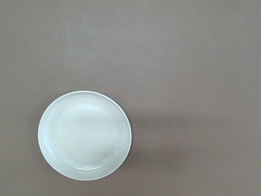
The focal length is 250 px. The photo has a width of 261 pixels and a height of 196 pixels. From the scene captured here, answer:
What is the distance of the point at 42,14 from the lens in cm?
52.6

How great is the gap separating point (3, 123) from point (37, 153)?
9.7 cm

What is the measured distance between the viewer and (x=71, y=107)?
540mm

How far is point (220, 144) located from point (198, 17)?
0.284 meters

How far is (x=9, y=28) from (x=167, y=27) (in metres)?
0.327

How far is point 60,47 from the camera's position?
533 millimetres

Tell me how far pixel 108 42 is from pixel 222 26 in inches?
9.58

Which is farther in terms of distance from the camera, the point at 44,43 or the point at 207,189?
the point at 207,189

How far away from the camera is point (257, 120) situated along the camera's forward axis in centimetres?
55.7

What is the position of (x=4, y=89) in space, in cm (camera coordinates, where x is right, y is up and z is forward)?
(-27.0, 1.7, 54.0)

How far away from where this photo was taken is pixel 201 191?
0.568 m

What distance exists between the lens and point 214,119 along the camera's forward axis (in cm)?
55.5

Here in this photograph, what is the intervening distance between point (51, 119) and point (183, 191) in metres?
0.343

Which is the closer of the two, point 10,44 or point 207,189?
point 10,44

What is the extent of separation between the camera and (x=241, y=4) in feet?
1.746

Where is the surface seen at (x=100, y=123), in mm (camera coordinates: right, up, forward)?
(-65, -57, 546)

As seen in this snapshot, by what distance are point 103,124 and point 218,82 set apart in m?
0.270

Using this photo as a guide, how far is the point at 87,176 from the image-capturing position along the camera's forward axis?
0.542 m

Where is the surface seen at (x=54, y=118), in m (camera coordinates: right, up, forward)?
(-0.164, -0.045, 0.538)

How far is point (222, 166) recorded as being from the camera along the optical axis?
56.4 centimetres
